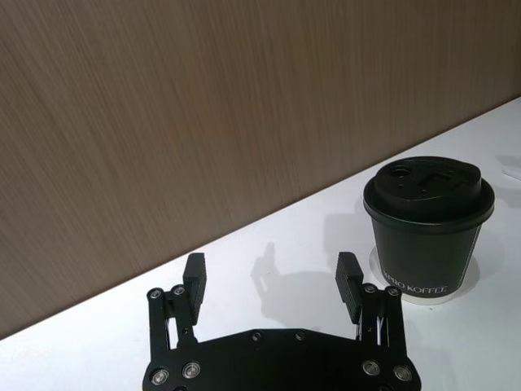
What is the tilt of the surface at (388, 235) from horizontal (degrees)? 80
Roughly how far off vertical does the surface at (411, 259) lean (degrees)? 8
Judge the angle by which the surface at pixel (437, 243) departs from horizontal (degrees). 80
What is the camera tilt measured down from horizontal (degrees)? 30
